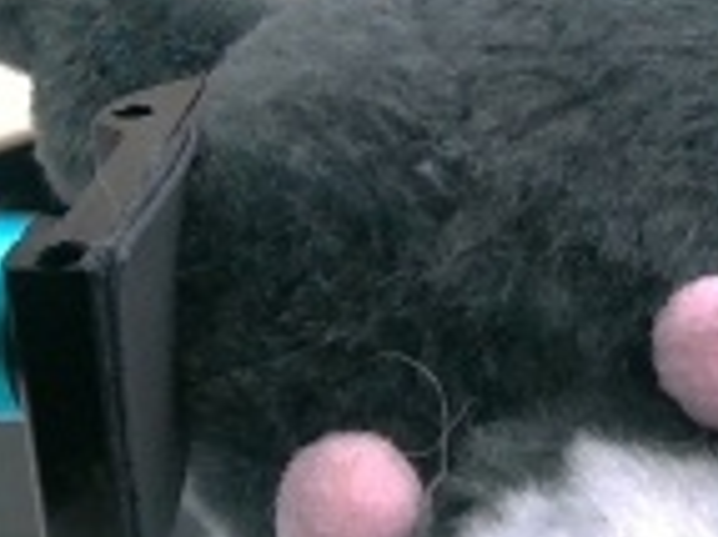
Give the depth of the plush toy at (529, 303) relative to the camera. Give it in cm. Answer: 8.3 cm
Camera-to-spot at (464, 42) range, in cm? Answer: 9.1 cm
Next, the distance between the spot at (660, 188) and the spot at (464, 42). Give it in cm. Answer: 2.0 cm
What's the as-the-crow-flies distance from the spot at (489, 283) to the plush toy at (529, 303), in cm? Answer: 0.3 cm
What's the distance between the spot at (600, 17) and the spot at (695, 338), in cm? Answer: 2.9 cm
